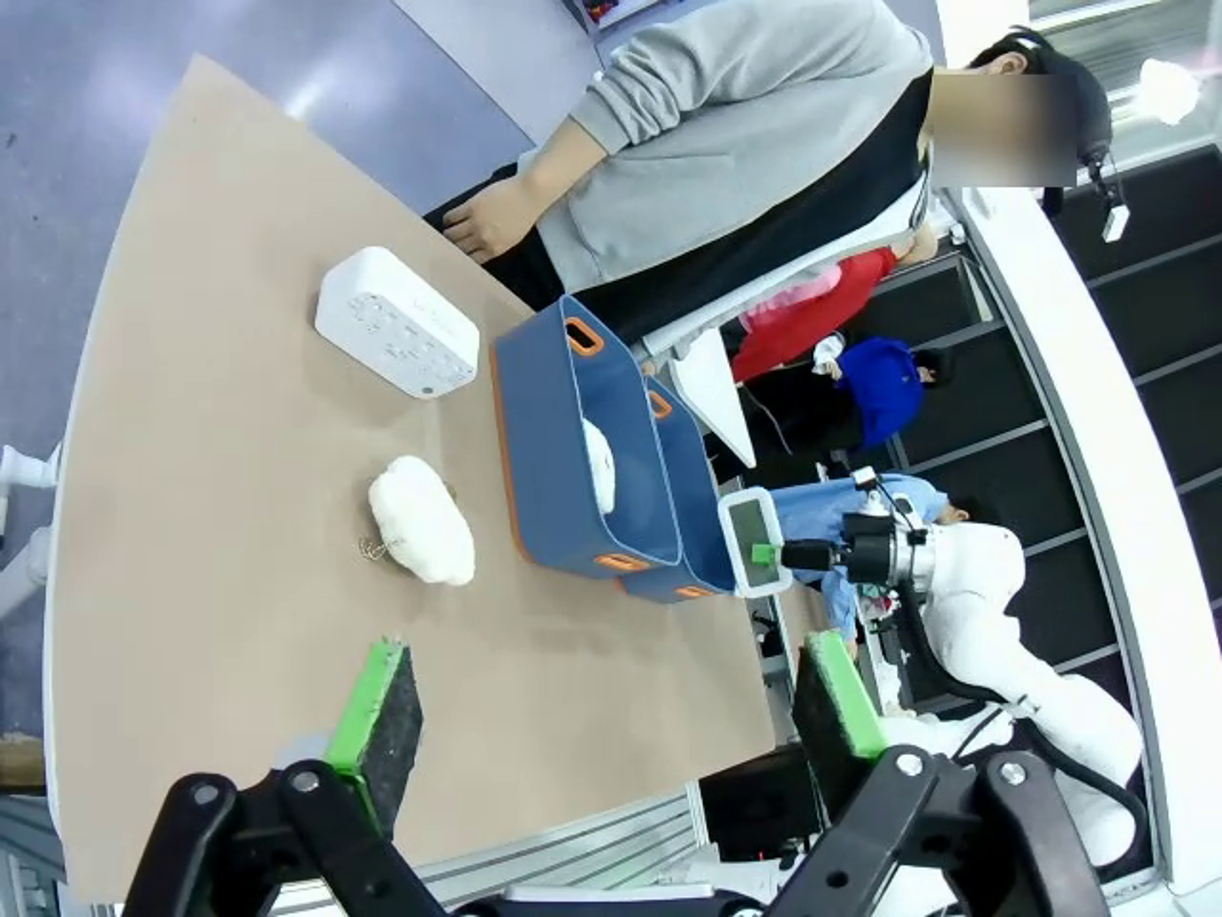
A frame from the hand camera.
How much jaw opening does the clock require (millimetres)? 79 millimetres, roughly.
